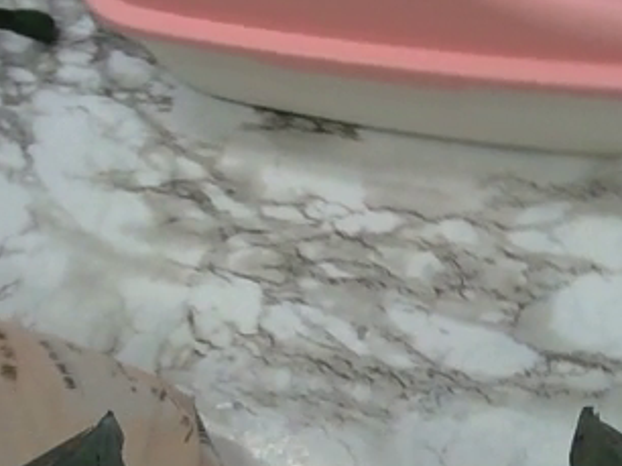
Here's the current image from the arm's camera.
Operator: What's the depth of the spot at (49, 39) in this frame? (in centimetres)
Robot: 55.5cm.
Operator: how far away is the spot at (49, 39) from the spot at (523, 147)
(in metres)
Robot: 0.322m.
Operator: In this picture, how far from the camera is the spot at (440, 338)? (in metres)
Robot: 0.379m.
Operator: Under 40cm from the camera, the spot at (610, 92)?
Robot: Yes.
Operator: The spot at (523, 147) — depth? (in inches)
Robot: 16.5in.
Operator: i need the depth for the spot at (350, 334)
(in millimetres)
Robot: 393mm.
